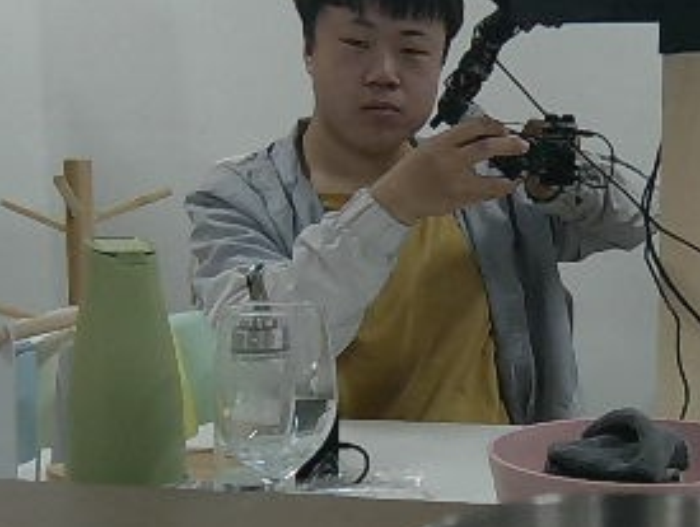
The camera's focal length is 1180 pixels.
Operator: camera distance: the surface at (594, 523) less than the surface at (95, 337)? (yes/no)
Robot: yes
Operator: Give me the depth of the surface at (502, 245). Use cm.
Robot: I'd estimate 142.9 cm.
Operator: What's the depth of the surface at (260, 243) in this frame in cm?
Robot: Approximately 135.1 cm.
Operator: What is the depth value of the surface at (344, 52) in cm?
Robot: About 132.7 cm.
